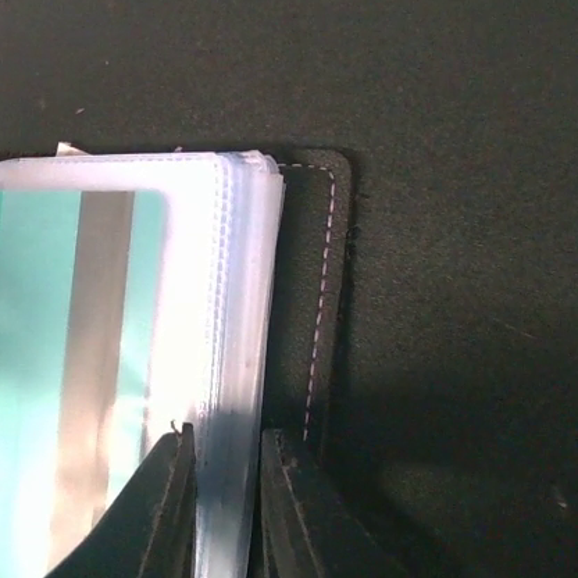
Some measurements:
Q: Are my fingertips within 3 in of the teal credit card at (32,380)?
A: Yes.
